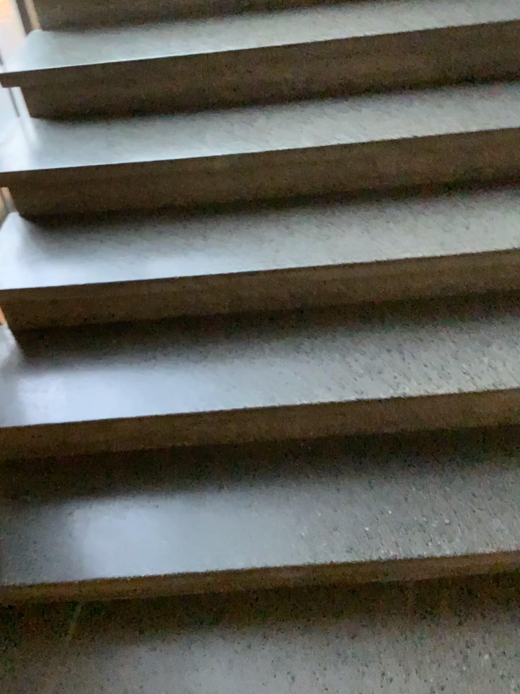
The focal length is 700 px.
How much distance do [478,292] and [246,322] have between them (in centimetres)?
59

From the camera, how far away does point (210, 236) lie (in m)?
1.81

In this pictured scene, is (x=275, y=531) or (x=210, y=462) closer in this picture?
(x=275, y=531)

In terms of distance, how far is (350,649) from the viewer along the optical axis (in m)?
1.43

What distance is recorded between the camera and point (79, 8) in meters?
2.18

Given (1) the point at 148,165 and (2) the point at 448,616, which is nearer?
(2) the point at 448,616

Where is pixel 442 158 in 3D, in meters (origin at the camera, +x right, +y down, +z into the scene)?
(0.48, -0.49, 1.83)

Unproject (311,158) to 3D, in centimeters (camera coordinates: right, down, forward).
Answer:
(14, -50, 185)

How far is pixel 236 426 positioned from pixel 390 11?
130 cm

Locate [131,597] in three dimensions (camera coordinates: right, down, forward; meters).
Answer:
(-0.28, 0.54, 1.53)

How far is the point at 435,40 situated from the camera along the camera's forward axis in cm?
191

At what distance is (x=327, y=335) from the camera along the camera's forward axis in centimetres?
172

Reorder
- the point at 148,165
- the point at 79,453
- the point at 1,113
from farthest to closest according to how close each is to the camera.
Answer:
the point at 1,113, the point at 148,165, the point at 79,453

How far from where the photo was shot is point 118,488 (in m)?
1.63

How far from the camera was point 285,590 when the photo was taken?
60.3 inches

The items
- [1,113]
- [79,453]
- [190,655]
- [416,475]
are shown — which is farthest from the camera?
[1,113]

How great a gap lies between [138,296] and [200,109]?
0.64 meters

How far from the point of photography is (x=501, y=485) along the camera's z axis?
4.98ft

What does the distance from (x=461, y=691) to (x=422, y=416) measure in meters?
0.56

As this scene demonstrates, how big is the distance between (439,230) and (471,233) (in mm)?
77

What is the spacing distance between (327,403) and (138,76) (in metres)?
1.12

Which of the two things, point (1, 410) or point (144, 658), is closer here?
point (144, 658)

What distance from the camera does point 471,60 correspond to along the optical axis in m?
1.94
